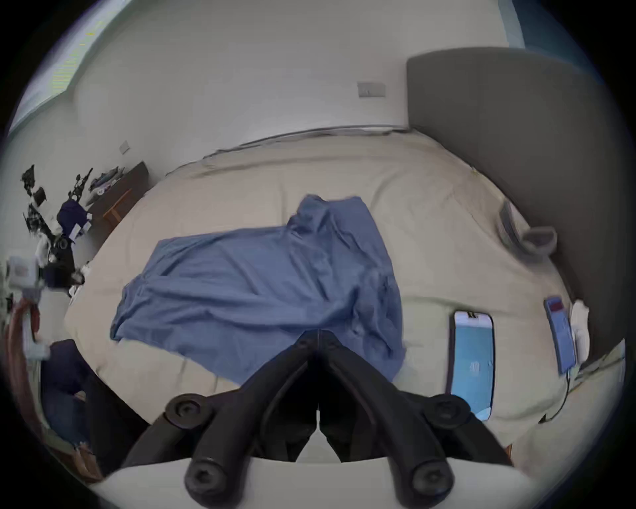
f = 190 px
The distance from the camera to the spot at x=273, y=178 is 62.0 cm.
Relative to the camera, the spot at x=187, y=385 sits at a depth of 20.8 cm.
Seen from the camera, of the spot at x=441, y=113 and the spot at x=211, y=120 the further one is the spot at x=211, y=120.
